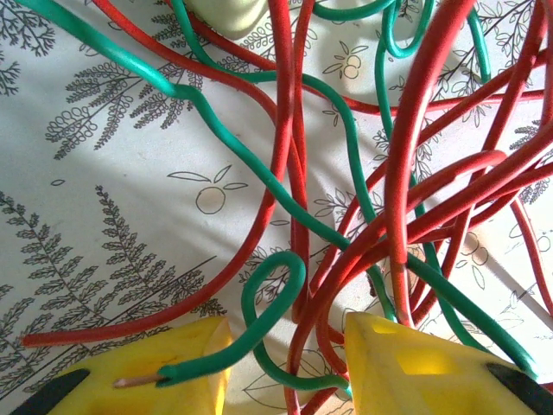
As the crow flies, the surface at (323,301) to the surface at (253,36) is 3.3 in.
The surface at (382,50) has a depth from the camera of 4.5 in.
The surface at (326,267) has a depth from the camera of 4.0 in.
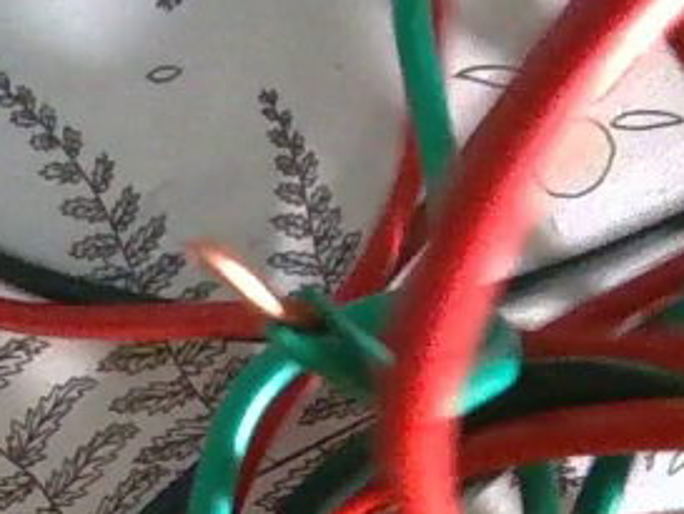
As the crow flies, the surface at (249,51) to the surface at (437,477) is 1.9 in.
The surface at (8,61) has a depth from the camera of 3.7 in.
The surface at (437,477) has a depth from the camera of 2.6 in.
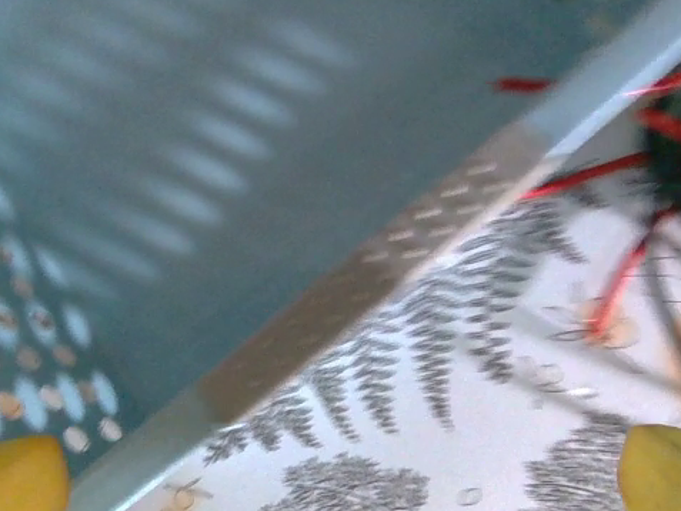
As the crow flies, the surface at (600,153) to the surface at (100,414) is 7.2 in.
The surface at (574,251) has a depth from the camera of 7.0 in.
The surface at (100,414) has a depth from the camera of 7.0 in.
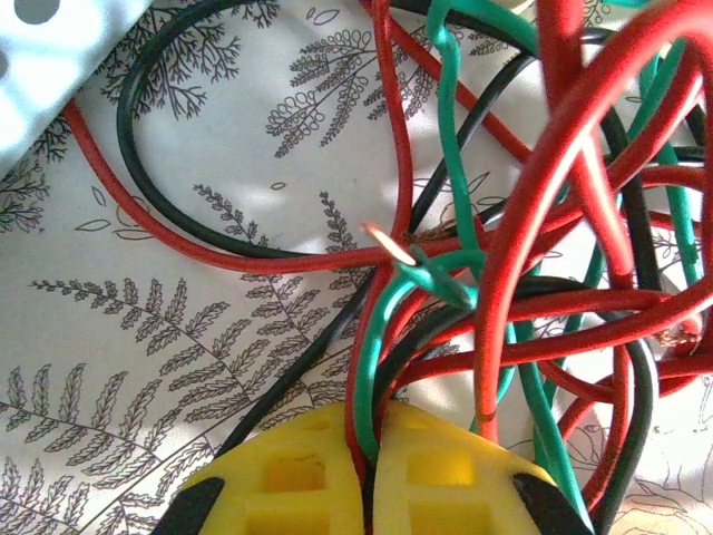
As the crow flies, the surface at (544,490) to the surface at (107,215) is 3.9 in.
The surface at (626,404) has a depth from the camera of 3.0 in.
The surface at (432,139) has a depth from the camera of 3.8 in.
